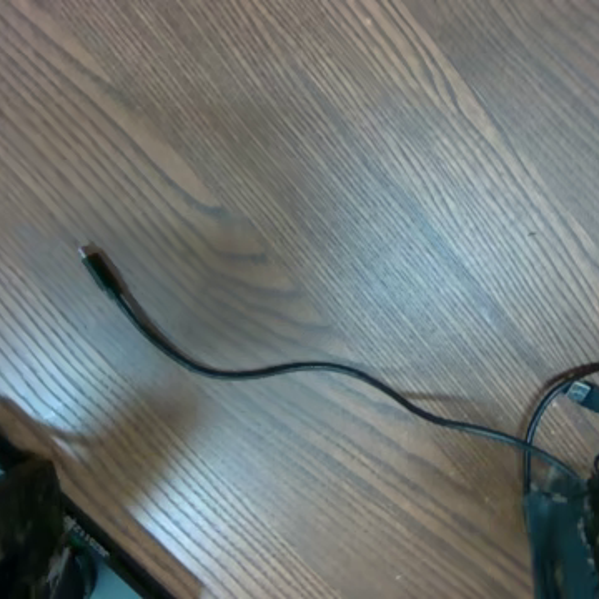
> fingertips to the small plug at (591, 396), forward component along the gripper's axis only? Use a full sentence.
Moving straight along its axis, the tool tip reaches the level of the small plug at (591, 396) after 22.7 cm.
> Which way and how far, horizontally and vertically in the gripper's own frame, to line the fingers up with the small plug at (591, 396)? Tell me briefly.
Shift 17.7 cm right and 14.6 cm down.
